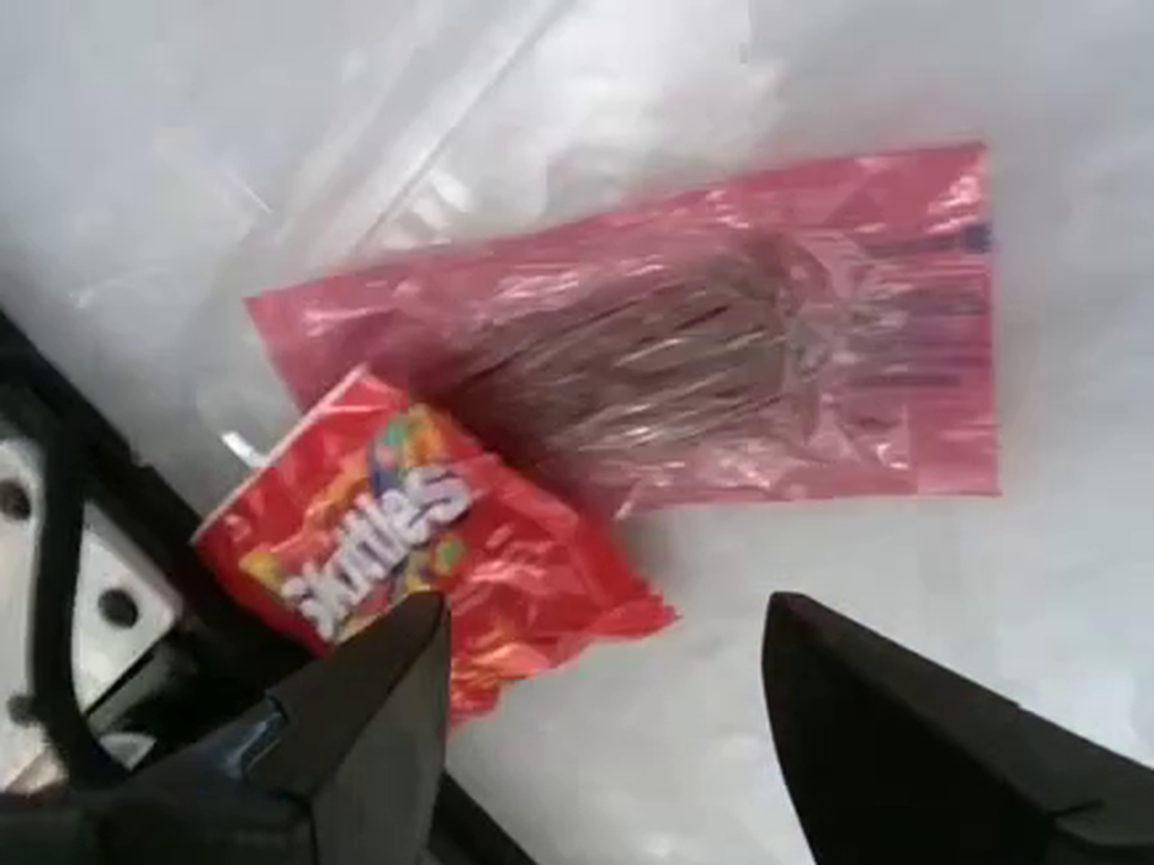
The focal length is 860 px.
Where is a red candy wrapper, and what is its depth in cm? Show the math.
Position in the image: (383, 513)
Opposite edges: (272, 457), (558, 664)
Size in the image = sqrt((558 - 272)^2 + (664 - 457)^2) = 353 px
Real size ≈ 6.4 cm
Depth = focal length * real size / size in the image = 860 * 6.4 / 353 = 15.6 cm
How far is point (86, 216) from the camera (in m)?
0.163
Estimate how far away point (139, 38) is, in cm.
14.3
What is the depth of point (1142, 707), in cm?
13.6
